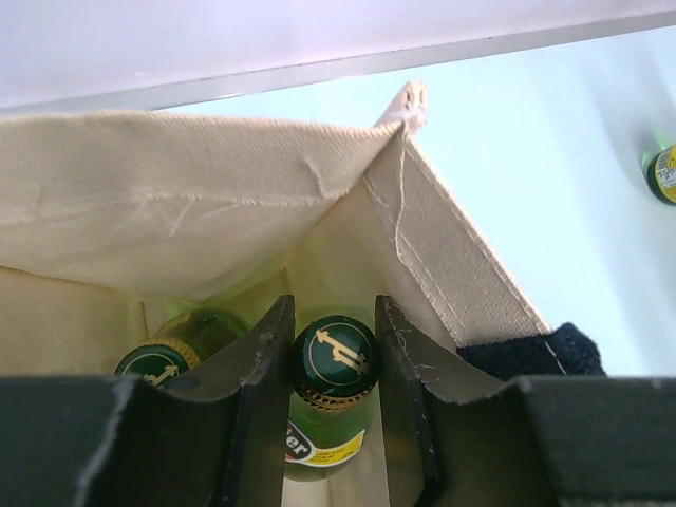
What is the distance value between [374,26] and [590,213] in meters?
0.269

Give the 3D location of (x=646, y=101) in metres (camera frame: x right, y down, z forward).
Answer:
(0.328, -0.166, 0.439)

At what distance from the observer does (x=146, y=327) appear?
0.279 metres

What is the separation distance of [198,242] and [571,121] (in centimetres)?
42.2

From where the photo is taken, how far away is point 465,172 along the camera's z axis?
38.2 cm

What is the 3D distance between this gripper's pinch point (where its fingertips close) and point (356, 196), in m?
0.046

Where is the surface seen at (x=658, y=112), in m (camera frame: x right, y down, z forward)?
(0.340, -0.155, 0.438)

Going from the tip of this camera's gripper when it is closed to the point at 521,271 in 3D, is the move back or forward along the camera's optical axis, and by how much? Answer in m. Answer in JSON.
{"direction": "forward", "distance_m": 0.222}

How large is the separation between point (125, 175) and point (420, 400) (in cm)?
8.1

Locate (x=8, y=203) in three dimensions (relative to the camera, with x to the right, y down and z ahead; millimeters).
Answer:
(-76, -12, 93)

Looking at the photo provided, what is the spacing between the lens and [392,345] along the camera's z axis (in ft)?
0.332

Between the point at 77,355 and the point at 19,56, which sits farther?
the point at 19,56

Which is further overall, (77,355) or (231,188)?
(77,355)

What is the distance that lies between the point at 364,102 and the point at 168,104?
171mm

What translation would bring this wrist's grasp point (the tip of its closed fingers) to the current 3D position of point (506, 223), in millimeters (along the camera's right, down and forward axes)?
(154, -48, 230)

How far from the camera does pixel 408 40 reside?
1.274 ft

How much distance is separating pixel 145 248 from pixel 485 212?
0.318 m

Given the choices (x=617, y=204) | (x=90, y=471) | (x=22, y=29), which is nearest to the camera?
(x=90, y=471)

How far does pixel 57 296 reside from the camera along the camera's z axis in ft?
0.564

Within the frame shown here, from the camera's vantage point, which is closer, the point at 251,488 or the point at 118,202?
the point at 251,488

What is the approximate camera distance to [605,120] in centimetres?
42.4

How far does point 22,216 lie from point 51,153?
23 mm

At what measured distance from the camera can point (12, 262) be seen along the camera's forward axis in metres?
0.118

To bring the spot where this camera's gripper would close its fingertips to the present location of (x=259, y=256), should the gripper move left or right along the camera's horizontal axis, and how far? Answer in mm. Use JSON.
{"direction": "left", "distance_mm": 29}

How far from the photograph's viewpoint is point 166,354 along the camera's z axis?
0.149 meters

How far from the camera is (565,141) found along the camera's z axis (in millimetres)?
410

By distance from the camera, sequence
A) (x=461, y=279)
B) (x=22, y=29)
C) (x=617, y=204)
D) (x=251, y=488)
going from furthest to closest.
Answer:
(x=617, y=204) → (x=22, y=29) → (x=461, y=279) → (x=251, y=488)
